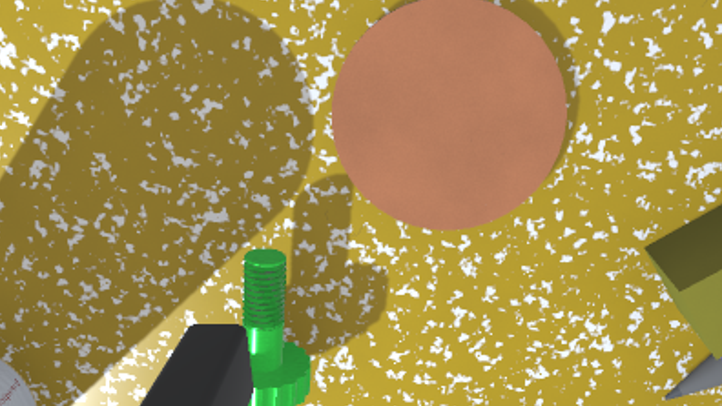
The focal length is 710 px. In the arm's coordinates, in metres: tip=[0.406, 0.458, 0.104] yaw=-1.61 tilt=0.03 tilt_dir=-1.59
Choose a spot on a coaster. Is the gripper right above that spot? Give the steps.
Coaster: pixel (449, 111)
Where the gripper would land: (439, 118)
Error right in the image ≈ 0.004 m
Error up in the image ≈ 0.002 m
Image right, in the arm's axes = (cos(yaw), sin(yaw)) = (cos(-1.61), sin(-1.61)) = (-0.039, -0.999)
Image up, in the arm's axes = (-sin(yaw), cos(yaw)) = (0.999, -0.039)
Move = error right × image right + error up × image up = 0.004 × (-0.039, -0.999) + 0.002 × (0.999, -0.039) = (0.002, -0.004) m
Goal = tip + move = (0.406, 0.458) + (0.002, -0.004) = (0.408, 0.454) m
Length of the move = √(0.002² + (-0.004)²) = 0.004 m
Lined up (within 0.02 m)? 0.004 < 0.02, so yes
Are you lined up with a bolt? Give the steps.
Bolt: pixel (265, 330)
Where the gripper would land: (439, 118)
Error right in the image ≈ -0.065 m
Error up in the image ≈ -0.075 m
Image right, in the arm's axes = (cos(yaw), sin(yaw)) = (cos(-1.61), sin(-1.61)) = (-0.039, -0.999)
Image up, in the arm's axes = (-sin(yaw), cos(yaw)) = (0.999, -0.039)
Move = error right × image right + error up × image up = -0.065 × (-0.039, -0.999) + (-0.075) × (0.999, -0.039) = (-0.072, 0.068) m
Goal = tip + move = (0.406, 0.458) + (-0.072, 0.068) = (0.334, 0.526) m
Length of the move = √((-0.072)² + 0.068²) = 0.099 m
Lined up (within 0.02 m)? 0.099 ≥ 0.02, so no
